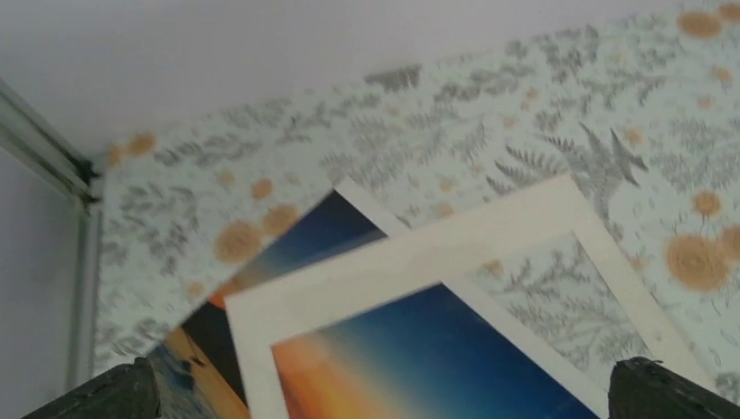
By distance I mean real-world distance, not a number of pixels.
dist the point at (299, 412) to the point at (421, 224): 17 cm
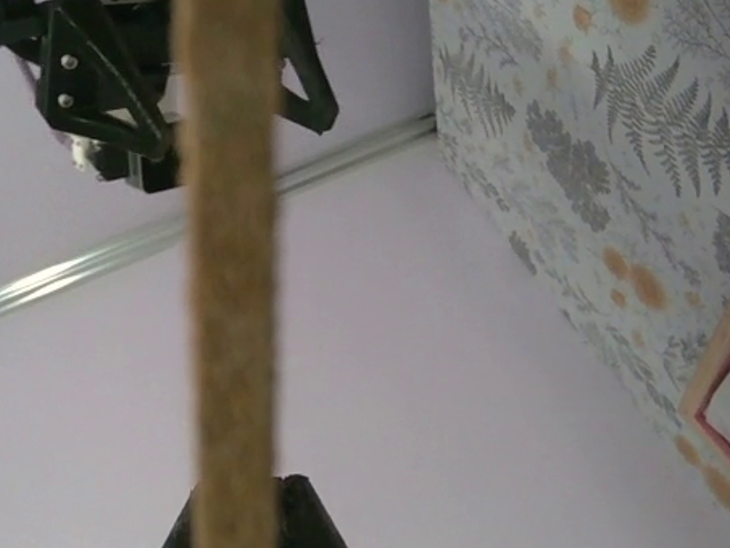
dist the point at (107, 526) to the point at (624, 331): 53 cm
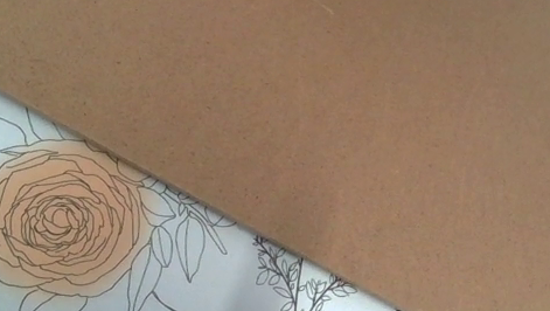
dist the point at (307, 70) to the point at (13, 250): 10 cm
